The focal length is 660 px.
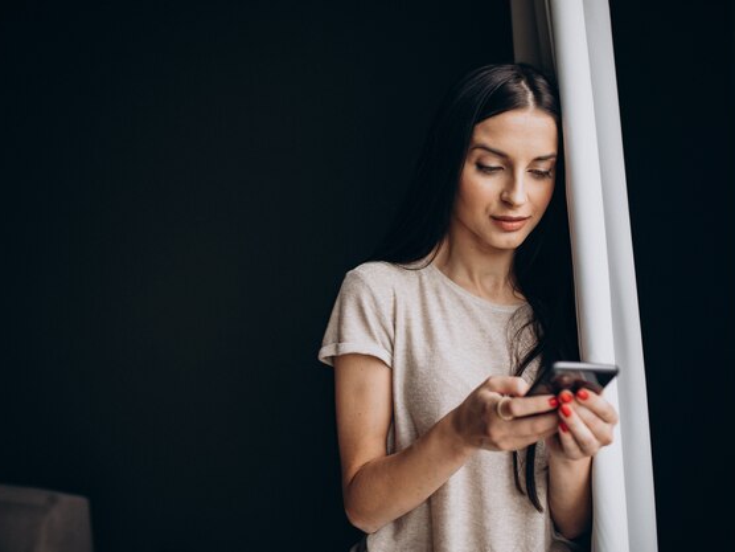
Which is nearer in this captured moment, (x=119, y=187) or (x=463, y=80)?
(x=463, y=80)

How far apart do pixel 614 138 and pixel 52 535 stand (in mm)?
1392

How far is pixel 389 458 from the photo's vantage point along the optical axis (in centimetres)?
100

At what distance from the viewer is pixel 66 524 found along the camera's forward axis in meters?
1.49

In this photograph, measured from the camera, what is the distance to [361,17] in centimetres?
149

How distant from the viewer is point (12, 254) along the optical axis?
1.73 m

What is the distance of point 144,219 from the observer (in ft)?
5.36

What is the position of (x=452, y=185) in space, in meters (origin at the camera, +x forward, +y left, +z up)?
(1.04, -0.13, 0.14)

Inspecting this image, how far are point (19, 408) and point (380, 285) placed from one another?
3.86 ft

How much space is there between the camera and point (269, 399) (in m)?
1.59

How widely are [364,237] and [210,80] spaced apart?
52 cm

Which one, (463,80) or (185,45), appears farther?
(185,45)

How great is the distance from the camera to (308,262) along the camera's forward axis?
154 cm

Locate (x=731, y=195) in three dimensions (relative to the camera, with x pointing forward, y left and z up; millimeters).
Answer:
(921, -510, 113)

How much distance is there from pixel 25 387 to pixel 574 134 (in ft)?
4.95

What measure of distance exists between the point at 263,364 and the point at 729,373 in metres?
1.00

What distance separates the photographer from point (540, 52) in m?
1.16

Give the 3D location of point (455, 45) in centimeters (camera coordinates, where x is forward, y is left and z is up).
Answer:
(145, -19, 50)

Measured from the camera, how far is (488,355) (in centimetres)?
109

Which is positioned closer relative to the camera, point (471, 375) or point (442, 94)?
point (471, 375)

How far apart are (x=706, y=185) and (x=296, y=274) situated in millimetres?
890
